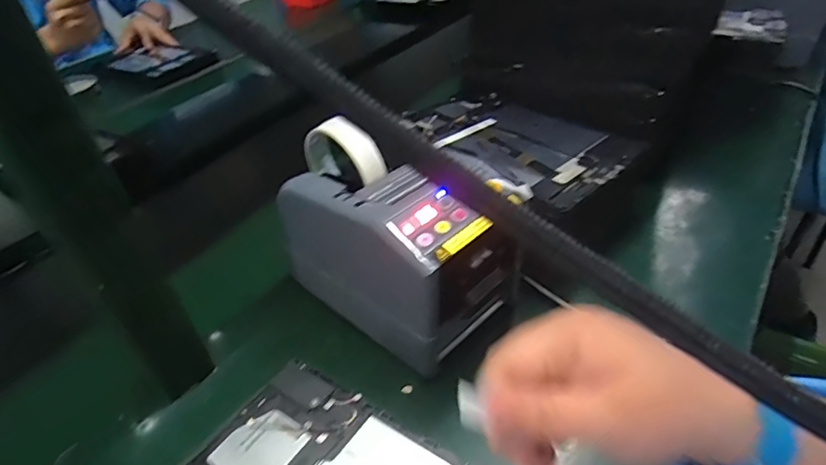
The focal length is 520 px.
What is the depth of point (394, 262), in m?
0.355
